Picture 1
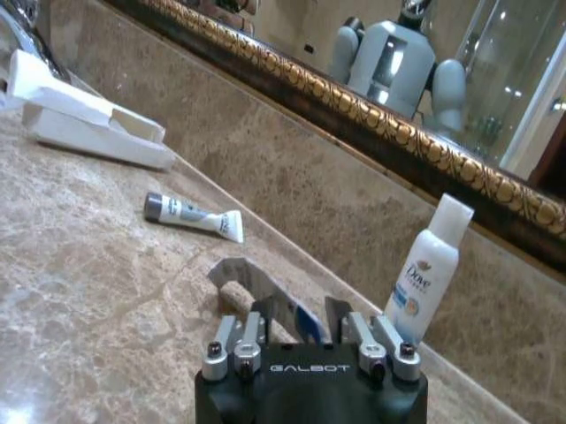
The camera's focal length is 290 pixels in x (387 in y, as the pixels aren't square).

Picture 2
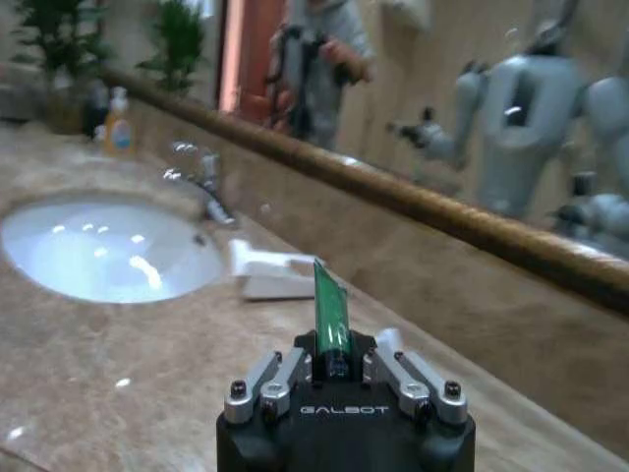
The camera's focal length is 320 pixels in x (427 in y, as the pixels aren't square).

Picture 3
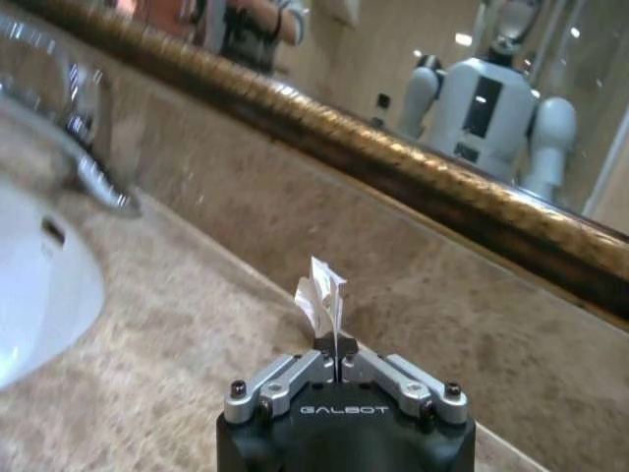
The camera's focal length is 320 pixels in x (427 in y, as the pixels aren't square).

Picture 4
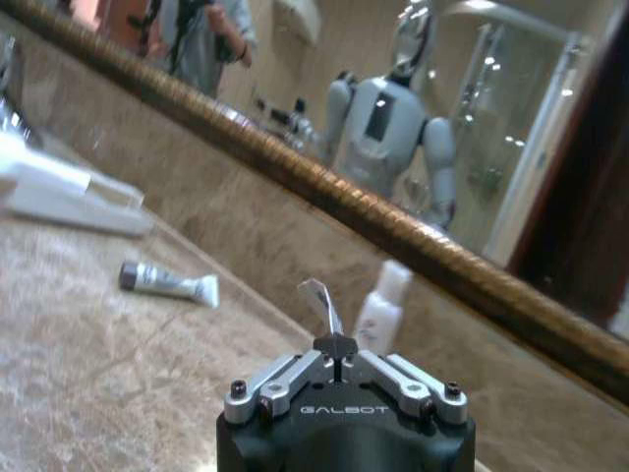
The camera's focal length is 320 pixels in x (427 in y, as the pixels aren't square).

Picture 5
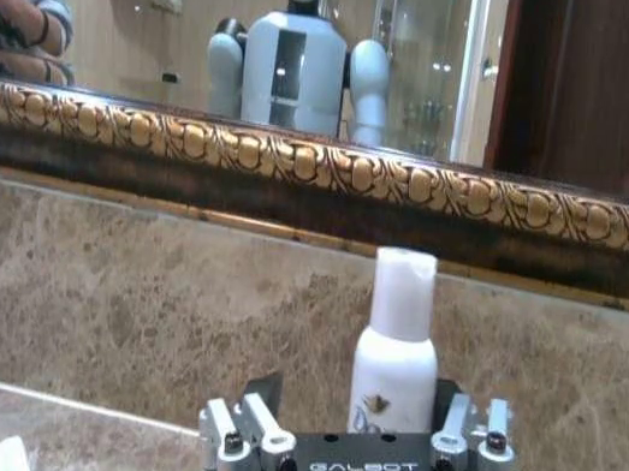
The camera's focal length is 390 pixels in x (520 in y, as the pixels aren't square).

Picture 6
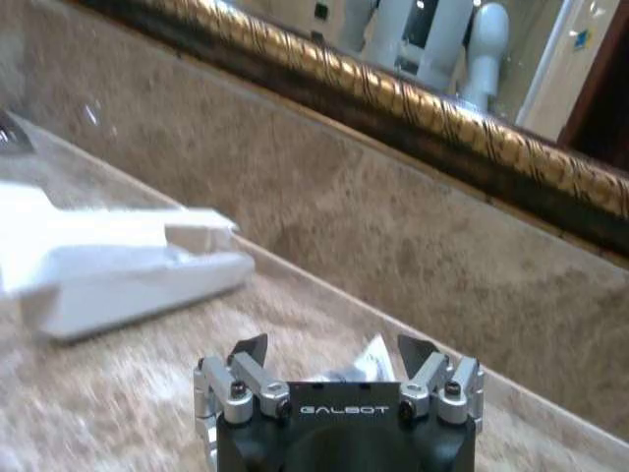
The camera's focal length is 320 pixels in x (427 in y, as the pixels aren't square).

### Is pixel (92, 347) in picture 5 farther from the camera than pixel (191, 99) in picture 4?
no

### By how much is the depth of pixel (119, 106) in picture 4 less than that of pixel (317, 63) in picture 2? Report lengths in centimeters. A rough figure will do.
100 cm

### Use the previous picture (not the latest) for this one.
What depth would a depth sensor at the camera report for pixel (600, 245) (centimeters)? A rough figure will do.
25 cm

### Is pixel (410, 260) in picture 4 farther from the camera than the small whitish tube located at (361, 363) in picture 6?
yes

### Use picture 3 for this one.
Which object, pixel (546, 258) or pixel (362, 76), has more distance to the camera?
pixel (362, 76)

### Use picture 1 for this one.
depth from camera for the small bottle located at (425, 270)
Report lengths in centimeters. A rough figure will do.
25 cm

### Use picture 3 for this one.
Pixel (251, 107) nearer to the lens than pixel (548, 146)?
yes

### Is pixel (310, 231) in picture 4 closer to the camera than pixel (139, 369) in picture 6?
no

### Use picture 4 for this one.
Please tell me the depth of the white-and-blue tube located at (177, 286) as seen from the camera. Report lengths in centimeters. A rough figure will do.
38 cm

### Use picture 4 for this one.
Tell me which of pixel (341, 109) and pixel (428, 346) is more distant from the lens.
pixel (341, 109)

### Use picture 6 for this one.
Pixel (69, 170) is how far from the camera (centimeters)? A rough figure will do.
36 cm

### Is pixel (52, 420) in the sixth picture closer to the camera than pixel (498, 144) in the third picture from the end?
yes

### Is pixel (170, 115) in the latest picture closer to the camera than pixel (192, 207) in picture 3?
yes

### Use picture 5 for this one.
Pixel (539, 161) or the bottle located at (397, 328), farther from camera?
pixel (539, 161)

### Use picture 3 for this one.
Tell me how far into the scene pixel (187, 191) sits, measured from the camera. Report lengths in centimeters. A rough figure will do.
44 cm

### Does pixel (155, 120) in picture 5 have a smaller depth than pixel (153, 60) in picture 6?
yes

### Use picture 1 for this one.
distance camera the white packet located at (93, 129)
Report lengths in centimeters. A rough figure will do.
35 cm

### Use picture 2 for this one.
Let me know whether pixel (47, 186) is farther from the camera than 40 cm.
yes

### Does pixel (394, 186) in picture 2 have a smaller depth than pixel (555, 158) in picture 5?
yes

